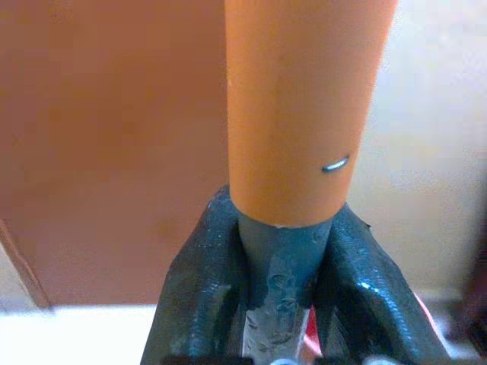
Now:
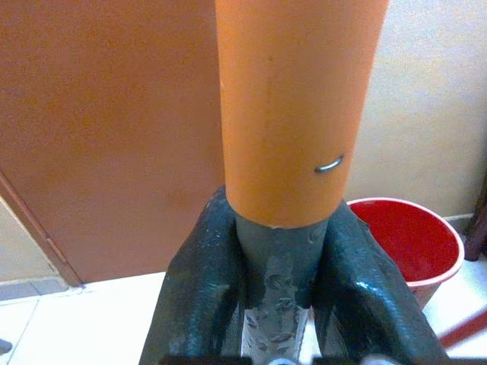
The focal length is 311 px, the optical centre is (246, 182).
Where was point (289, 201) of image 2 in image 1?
moved
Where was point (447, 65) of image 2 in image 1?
[440, 142]
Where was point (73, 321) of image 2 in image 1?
[32, 346]
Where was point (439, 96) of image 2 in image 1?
[431, 170]
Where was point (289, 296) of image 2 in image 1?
on the gripper
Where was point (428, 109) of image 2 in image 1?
[419, 182]
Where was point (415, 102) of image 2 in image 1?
[406, 173]
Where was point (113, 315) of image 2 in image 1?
[75, 345]
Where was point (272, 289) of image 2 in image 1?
on the gripper
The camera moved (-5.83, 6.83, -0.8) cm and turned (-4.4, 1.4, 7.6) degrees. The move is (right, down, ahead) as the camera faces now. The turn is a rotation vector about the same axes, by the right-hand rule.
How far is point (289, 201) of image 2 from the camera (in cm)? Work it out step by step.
Same point in image 1: it moved, so can't triangulate
Estimated depth: about 5.8 cm
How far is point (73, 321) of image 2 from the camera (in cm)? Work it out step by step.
Same point in image 1: (32, 346)
Lens distortion: small
Corrected for the turn = (32, 346) rotated by (4.4, -1.4, -7.6) degrees = (51, 345)
Parallax in y = 345 - 321 = 24 px
Pixels from centre = 345 - 182 = 163 px
Depth = (focal length * move down - pixels from centre * move ahead) / parallax = (311 * 6.83 - 163 * (-0.8)) / 24 = (2124.13 - (-130.4)) / 24 = 2254.53 / 24 = 93.9 cm
